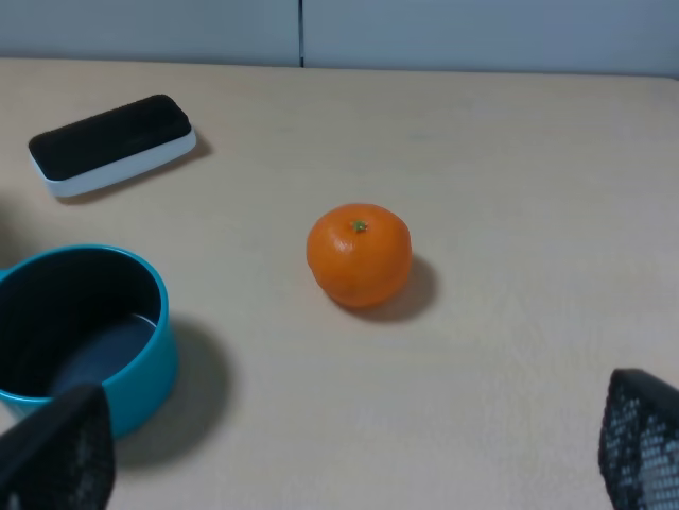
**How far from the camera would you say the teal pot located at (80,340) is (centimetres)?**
39.7 centimetres

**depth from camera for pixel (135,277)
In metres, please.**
0.374 metres

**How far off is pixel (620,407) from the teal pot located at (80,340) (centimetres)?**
35.6 centimetres

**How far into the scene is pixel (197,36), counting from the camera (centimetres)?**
62.0 centimetres

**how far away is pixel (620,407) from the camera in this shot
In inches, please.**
4.3 inches

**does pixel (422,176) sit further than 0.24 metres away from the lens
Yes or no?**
Yes

